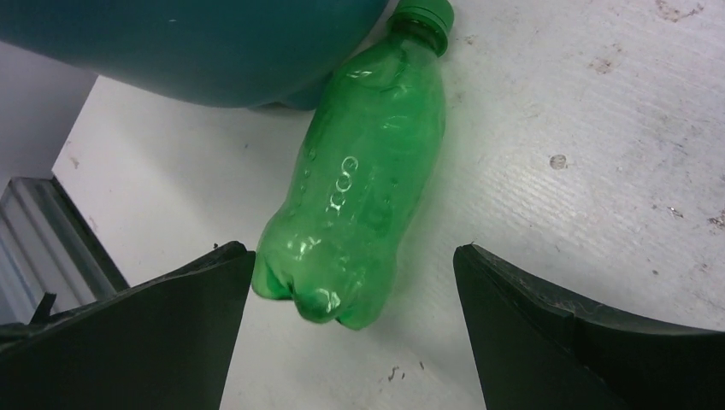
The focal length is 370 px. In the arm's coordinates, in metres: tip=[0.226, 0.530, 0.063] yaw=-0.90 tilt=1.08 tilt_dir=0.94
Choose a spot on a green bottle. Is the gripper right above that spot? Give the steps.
Green bottle: pixel (336, 228)
Going straight down, the gripper lands at: (352, 249)
Offset right in the picture ≈ -0.003 m
Offset up in the picture ≈ 0.009 m
Picture right, in the arm's axes = (cos(yaw), sin(yaw)) = (cos(-0.90), sin(-0.90)) = (0.622, -0.783)
Picture up, in the arm's axes = (-sin(yaw), cos(yaw)) = (0.783, 0.622)
Move = offset right * picture right + offset up * picture up = -0.003 * (0.622, -0.783) + 0.009 * (0.783, 0.622) = (0.005, 0.008) m
New position = tip + move = (0.226, 0.530) + (0.005, 0.008) = (0.231, 0.538) m
Length of the move = sqrt(0.005^2 + 0.008^2) = 0.009 m
Lined up (within 0.02 m)? 0.009 < 0.02, so yes
